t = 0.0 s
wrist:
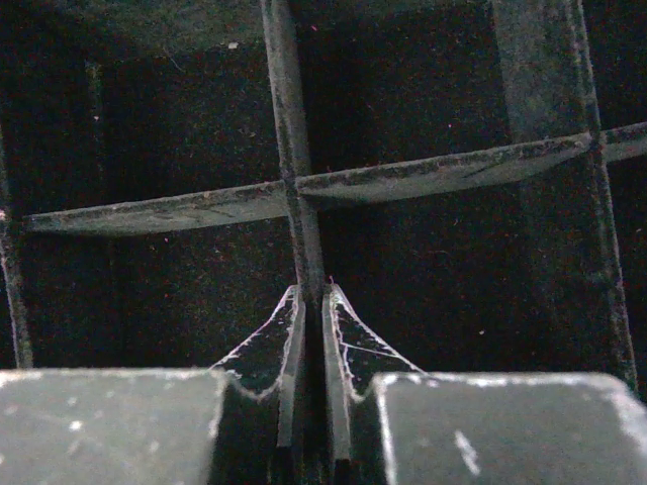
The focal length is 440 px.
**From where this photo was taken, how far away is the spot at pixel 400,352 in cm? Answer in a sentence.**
The spot at pixel 400,352 appears at a camera distance of 17 cm.

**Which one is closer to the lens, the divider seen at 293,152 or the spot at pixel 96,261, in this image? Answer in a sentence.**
Between the divider seen at 293,152 and the spot at pixel 96,261, the one that comes first in depth is the divider seen at 293,152.

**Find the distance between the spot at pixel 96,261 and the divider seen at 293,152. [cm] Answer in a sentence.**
Taking depth into account, the spot at pixel 96,261 and the divider seen at 293,152 are 9 cm apart.

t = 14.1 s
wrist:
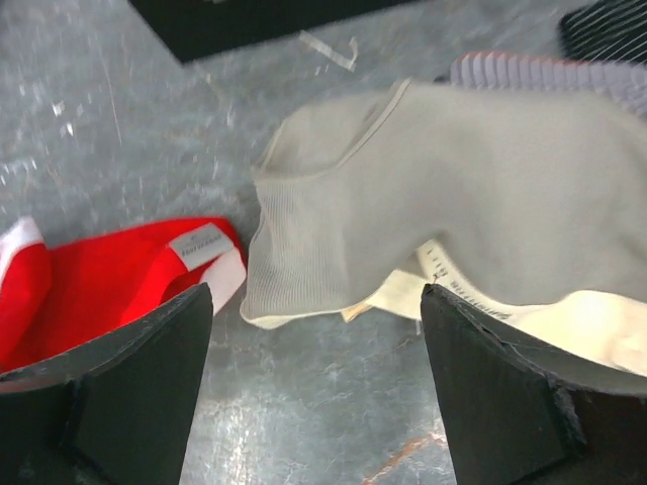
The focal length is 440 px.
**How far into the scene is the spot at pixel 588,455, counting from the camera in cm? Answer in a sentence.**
The depth of the spot at pixel 588,455 is 6 cm.

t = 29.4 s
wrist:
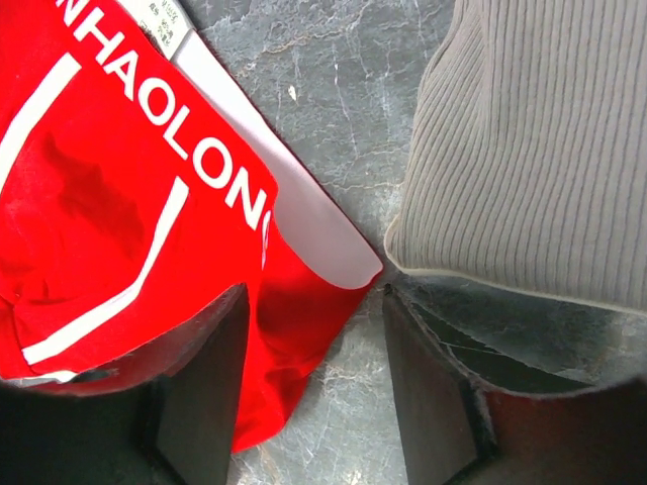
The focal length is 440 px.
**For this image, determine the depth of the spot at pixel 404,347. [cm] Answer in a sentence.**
The distance between the camera and the spot at pixel 404,347 comes out to 11 cm.

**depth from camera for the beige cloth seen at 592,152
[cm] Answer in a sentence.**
The image puts the beige cloth seen at 592,152 at a depth of 8 cm.

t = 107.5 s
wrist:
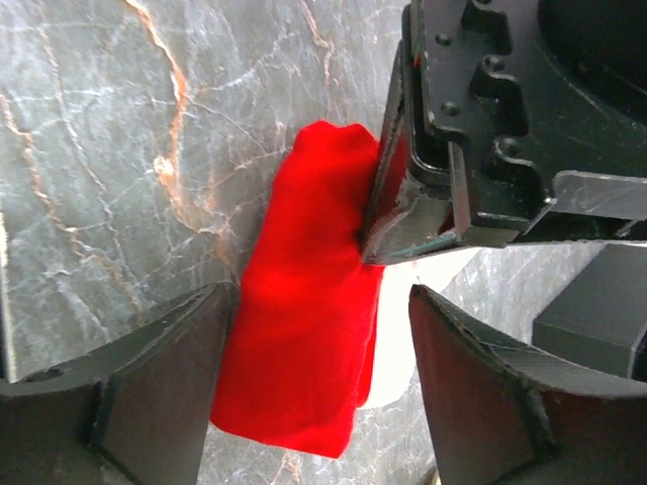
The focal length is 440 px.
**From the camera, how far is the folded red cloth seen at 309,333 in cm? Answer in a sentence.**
In camera coordinates, the folded red cloth seen at 309,333 has a depth of 15 cm.

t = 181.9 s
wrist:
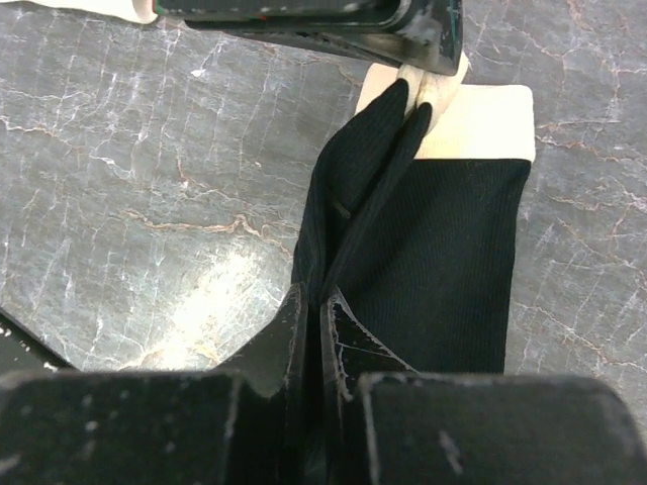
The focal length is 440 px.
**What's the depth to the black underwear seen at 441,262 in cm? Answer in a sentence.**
Judging by eye, the black underwear seen at 441,262 is 20 cm from the camera.

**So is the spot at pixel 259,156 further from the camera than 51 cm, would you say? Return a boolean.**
false

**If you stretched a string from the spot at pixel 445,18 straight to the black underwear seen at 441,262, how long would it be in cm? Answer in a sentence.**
The distance from the spot at pixel 445,18 to the black underwear seen at 441,262 is 10 cm.

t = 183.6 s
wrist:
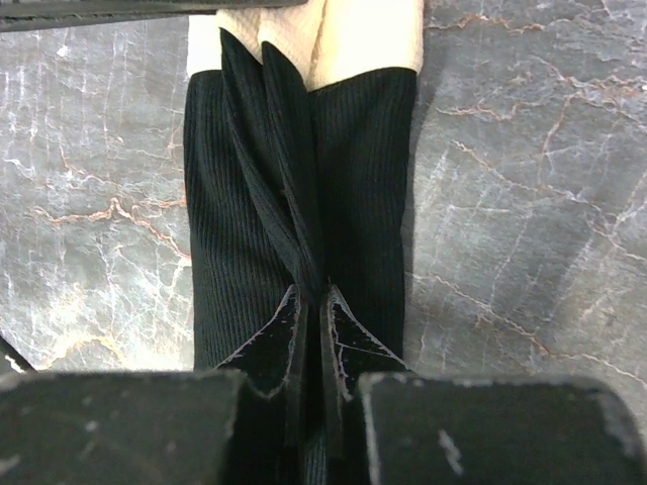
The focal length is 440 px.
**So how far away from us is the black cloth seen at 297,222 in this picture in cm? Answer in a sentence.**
The black cloth seen at 297,222 is at a depth of 13 cm.

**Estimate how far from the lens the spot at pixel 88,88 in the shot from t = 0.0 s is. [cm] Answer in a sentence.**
The camera depth at the spot at pixel 88,88 in the shot from t = 0.0 s is 17 cm.

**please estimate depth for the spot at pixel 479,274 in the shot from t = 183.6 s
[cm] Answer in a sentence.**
Measured from the camera, the spot at pixel 479,274 in the shot from t = 183.6 s is 13 cm away.

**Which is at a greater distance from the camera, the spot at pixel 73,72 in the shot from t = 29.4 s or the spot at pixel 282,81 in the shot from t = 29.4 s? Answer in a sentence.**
Seen from the camera, of the spot at pixel 73,72 in the shot from t = 29.4 s and the spot at pixel 282,81 in the shot from t = 29.4 s the further one is the spot at pixel 73,72 in the shot from t = 29.4 s.

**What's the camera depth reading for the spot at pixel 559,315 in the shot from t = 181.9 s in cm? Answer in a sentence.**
The estimated depth of the spot at pixel 559,315 in the shot from t = 181.9 s from the camera is 20 cm.

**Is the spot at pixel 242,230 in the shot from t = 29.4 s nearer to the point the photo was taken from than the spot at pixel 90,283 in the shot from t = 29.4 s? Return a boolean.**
true

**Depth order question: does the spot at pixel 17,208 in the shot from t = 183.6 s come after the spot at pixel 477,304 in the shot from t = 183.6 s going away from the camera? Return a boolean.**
true

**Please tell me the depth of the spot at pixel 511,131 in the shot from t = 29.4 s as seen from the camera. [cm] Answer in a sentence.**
The distance from the camera to the spot at pixel 511,131 in the shot from t = 29.4 s is 9 cm.

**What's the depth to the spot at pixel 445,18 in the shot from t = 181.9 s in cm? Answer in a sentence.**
The estimated depth of the spot at pixel 445,18 in the shot from t = 181.9 s from the camera is 12 cm.

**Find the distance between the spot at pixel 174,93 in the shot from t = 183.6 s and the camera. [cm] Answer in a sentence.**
In camera coordinates, the spot at pixel 174,93 in the shot from t = 183.6 s has a depth of 18 cm.

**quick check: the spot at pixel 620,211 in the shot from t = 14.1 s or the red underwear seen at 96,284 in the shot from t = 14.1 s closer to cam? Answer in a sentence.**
In the comparison between the spot at pixel 620,211 in the shot from t = 14.1 s and the red underwear seen at 96,284 in the shot from t = 14.1 s, the closer to the camera is the spot at pixel 620,211 in the shot from t = 14.1 s.

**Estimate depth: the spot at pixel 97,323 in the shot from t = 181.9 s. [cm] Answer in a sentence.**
The spot at pixel 97,323 in the shot from t = 181.9 s lies at roughly 22 cm from the camera.

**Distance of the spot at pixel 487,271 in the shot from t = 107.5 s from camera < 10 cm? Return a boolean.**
false

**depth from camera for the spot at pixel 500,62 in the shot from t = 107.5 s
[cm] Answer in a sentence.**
The distance between the lens and the spot at pixel 500,62 in the shot from t = 107.5 s is 8 cm.

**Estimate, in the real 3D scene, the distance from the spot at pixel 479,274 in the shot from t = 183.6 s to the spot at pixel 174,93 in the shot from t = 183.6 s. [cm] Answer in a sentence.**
Between the spot at pixel 479,274 in the shot from t = 183.6 s and the spot at pixel 174,93 in the shot from t = 183.6 s, the distance is 14 cm.

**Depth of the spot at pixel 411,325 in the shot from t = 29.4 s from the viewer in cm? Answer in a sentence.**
The estimated depth of the spot at pixel 411,325 in the shot from t = 29.4 s from the camera is 10 cm.

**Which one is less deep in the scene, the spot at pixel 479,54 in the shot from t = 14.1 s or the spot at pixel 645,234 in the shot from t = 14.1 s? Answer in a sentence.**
Looking at the spot at pixel 479,54 in the shot from t = 14.1 s and the spot at pixel 645,234 in the shot from t = 14.1 s, the camera sits closer to the spot at pixel 645,234 in the shot from t = 14.1 s.

